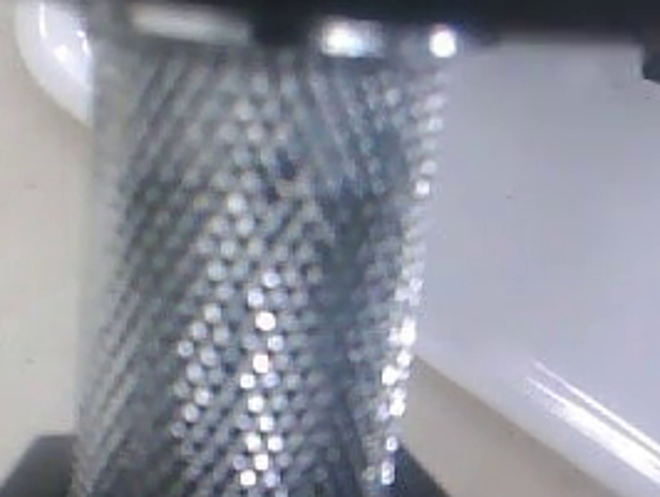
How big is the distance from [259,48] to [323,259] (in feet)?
0.05

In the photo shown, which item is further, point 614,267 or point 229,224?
point 614,267

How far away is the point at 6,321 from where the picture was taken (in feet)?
0.86

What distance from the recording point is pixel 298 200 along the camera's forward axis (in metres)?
0.09

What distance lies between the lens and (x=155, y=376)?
92mm

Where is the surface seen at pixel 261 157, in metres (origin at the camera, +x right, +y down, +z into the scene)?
(-0.005, -0.006, 0.087)

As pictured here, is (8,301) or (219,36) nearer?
(219,36)

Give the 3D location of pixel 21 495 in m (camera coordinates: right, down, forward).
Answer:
(-0.026, 0.021, 0.102)

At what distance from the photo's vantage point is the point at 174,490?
9.3 centimetres

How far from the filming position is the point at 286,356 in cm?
9.1

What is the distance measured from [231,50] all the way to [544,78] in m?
0.23

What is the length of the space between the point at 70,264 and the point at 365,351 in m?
0.19

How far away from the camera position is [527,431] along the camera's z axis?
267mm

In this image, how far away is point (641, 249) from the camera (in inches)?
11.45

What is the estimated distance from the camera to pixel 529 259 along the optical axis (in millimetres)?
286

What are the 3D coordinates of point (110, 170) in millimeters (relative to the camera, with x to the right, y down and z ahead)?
(-17, -6, 92)

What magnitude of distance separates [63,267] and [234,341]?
18.8 cm

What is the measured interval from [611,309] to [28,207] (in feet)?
0.44

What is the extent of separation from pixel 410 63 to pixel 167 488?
0.04m

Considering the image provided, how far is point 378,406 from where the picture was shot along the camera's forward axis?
9.9 centimetres

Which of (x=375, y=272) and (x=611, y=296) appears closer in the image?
(x=375, y=272)
